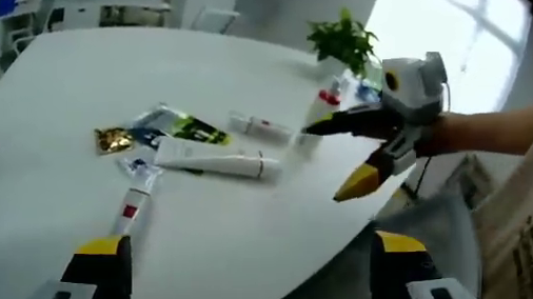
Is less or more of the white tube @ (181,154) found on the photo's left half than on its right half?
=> more
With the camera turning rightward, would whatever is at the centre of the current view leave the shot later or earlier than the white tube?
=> later
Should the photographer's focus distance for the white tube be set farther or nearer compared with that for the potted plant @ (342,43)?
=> nearer
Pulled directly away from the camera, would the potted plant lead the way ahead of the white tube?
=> yes
